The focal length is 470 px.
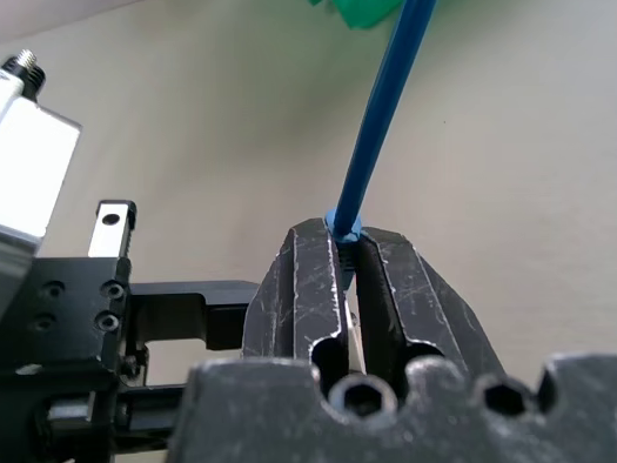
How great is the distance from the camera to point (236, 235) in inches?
8.07

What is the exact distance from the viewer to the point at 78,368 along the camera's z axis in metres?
0.107

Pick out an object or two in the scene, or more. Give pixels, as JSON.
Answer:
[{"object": "blue cable", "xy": [389, 99]}]

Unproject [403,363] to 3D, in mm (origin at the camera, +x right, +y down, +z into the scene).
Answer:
(13, 19, 65)

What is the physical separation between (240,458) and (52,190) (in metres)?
0.066

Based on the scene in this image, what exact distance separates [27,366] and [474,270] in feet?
0.419

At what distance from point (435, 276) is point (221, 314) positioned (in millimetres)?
84

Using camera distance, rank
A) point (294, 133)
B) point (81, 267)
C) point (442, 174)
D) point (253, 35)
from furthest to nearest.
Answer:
point (253, 35) → point (294, 133) → point (442, 174) → point (81, 267)

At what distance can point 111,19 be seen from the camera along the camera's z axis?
38.5 centimetres

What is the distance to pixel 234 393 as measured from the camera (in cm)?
4.9

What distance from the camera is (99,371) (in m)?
0.110

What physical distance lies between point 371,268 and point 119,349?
0.073 metres

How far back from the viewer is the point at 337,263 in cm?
7.9

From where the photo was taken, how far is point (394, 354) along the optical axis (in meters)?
0.066

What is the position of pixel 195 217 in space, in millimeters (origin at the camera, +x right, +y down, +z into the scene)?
(-54, -6, 222)

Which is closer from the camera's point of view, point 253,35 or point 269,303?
point 269,303

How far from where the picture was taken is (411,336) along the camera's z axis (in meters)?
0.065

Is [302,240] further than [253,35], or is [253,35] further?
[253,35]
